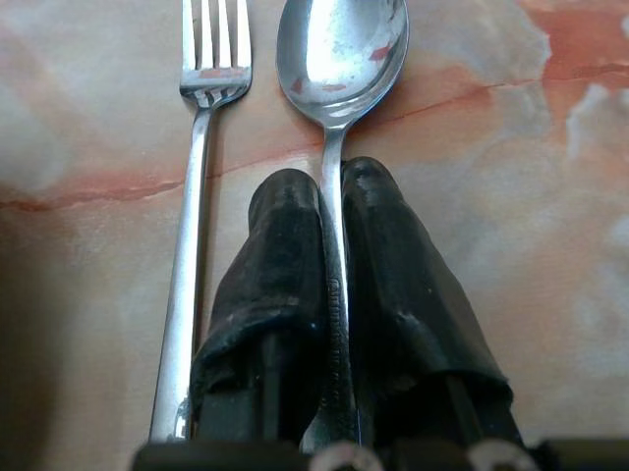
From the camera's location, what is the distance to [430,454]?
3.02 inches

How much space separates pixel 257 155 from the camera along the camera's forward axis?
11.6 cm

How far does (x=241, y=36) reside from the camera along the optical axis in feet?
0.39

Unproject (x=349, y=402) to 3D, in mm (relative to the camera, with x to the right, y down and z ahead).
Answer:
(8, 35, 80)

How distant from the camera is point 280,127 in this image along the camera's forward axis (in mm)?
115

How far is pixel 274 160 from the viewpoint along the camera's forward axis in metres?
0.12

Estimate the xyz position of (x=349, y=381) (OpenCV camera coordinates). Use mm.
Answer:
(8, 30, 79)

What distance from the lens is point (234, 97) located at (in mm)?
116

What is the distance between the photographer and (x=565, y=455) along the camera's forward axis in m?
0.07

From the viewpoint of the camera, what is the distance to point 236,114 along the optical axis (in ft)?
0.38

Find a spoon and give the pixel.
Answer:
(341,59)
